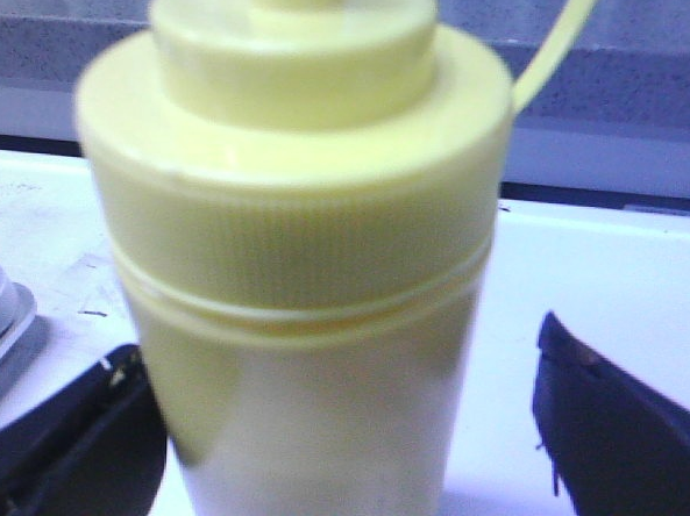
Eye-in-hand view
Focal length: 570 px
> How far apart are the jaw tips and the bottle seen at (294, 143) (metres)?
approximately 0.064 metres
